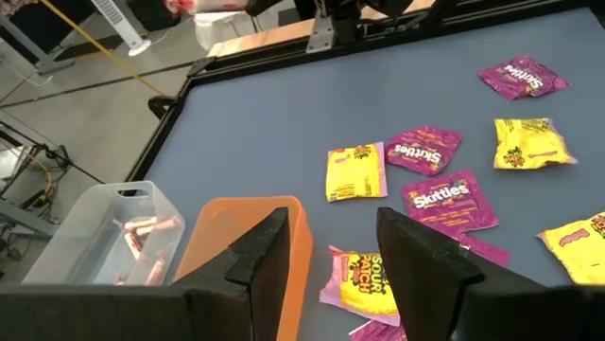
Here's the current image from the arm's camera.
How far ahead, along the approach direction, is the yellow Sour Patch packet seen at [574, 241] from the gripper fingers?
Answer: about 5 inches
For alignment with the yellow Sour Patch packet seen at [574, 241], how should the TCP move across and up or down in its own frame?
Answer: 9 inches to the right; 4 inches down
